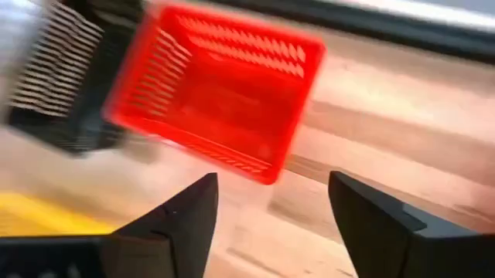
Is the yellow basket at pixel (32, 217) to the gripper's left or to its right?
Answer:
left
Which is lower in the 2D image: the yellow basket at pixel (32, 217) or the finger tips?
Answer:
the yellow basket at pixel (32, 217)
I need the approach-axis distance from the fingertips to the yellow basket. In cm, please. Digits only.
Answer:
12.1
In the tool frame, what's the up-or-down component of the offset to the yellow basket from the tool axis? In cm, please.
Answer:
down by 11.4
